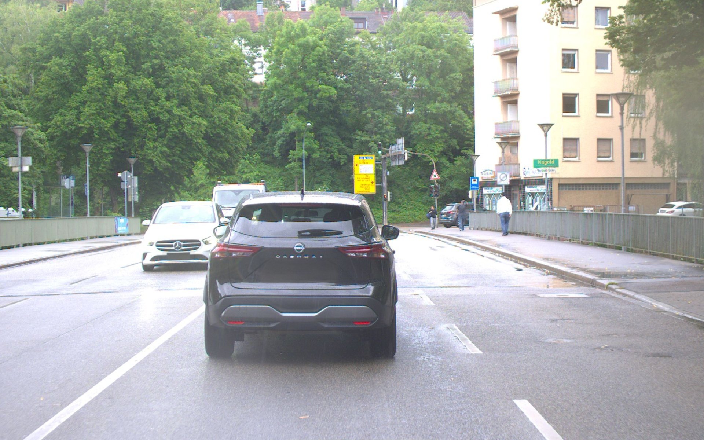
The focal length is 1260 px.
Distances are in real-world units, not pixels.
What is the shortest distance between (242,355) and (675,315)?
298 inches

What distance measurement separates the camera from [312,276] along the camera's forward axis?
1105cm

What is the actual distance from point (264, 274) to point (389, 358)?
1329 mm

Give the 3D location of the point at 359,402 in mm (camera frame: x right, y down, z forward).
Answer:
(77, 1399, 9494)

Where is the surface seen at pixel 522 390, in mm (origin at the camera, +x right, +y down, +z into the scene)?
(1412, 1420, 10272)

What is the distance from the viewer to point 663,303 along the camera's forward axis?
731 inches

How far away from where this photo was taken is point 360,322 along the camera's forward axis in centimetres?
1100

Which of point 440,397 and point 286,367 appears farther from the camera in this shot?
point 286,367

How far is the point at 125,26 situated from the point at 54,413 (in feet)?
237

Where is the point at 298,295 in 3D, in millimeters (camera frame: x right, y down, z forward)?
(-449, 698, 10989)

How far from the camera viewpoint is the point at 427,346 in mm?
13336

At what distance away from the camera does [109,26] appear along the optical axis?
7978 centimetres

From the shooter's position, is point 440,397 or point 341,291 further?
point 341,291

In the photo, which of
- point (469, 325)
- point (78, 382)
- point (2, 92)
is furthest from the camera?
point (2, 92)

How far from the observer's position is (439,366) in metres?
11.7

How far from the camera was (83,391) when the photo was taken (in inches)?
400

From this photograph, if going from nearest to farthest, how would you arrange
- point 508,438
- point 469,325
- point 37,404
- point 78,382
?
1. point 508,438
2. point 37,404
3. point 78,382
4. point 469,325

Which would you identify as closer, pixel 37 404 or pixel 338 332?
pixel 37 404

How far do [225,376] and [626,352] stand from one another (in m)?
4.30

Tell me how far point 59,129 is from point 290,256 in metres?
70.3

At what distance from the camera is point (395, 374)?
36.5ft

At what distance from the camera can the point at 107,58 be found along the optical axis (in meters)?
78.9

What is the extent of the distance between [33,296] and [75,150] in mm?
58971
